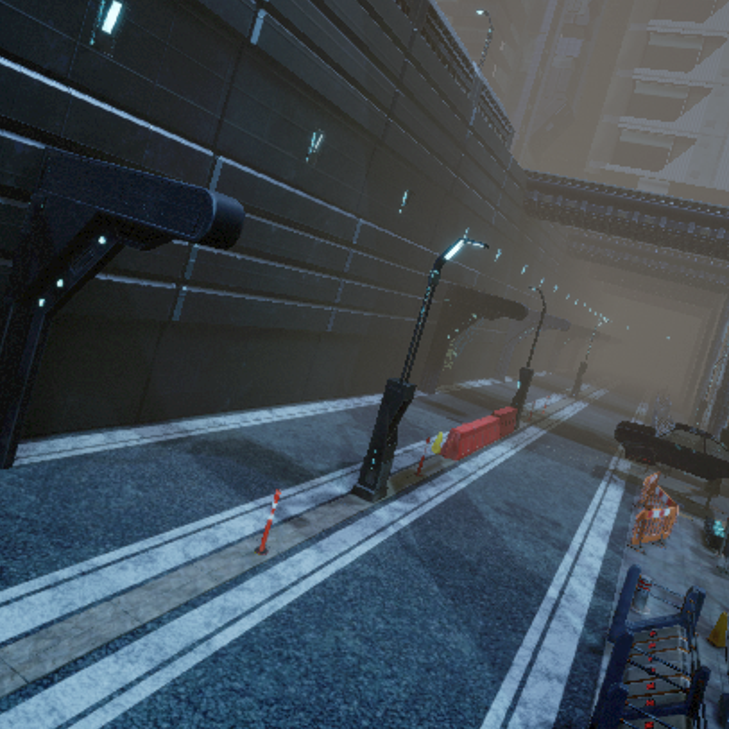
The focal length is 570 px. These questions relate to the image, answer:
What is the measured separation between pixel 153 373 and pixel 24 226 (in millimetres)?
4322

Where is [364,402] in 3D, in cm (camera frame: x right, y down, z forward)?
(10, 120, 2054)

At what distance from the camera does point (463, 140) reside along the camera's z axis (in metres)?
21.3

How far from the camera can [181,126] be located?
1108 centimetres

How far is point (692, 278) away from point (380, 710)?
41.4 m

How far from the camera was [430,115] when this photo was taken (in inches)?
734

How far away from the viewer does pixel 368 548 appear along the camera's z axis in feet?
33.3

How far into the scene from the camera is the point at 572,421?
28.5 m

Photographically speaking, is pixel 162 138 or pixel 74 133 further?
pixel 162 138

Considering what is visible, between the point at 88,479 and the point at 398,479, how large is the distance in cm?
648

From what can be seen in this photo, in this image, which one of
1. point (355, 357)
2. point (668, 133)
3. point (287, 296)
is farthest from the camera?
point (668, 133)

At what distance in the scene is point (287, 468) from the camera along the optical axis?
41.8 feet

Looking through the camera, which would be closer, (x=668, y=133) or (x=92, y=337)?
(x=92, y=337)

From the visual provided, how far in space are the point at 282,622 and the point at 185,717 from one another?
182 cm

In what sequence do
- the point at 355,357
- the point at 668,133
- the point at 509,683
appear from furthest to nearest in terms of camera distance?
the point at 668,133 → the point at 355,357 → the point at 509,683

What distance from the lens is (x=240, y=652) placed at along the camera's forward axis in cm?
705

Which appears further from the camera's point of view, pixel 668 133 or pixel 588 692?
pixel 668 133

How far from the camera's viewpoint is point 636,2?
64504mm

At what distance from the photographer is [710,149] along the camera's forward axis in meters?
58.9

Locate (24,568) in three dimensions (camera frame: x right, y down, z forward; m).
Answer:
(-3.95, 2.33, 7.57)

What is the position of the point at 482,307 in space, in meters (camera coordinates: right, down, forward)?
(5.14, -2.55, 24.03)

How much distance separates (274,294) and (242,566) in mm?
7875

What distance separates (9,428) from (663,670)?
32.8ft
